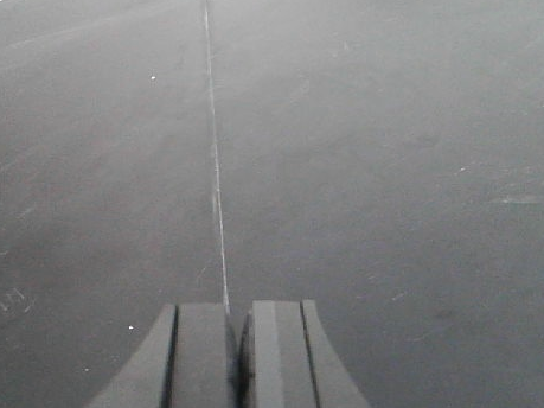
<question>Give me the range from the camera to the spot at 461,269. (Unit: cm)</question>
<answer>Around 27.0 cm.</answer>
<question>Give me the range from the camera to the spot at 199,285. (Unit: cm)</question>
<answer>Around 29.6 cm.</answer>
<question>Give me the range from the camera to the spot at 358,327. (Unit: cm)</question>
<answer>Around 25.8 cm.</answer>
<question>Give me the range from the camera to the spot at 253,205. (Unit: cm)</question>
<answer>Around 33.4 cm.</answer>
<question>Give me the range from the camera to the spot at 362,45. (Unit: cm)</question>
<answer>Around 44.3 cm.</answer>
<question>Give me the range from the camera to the spot at 312,390. (Unit: cm)</question>
<answer>Around 8.8 cm.</answer>
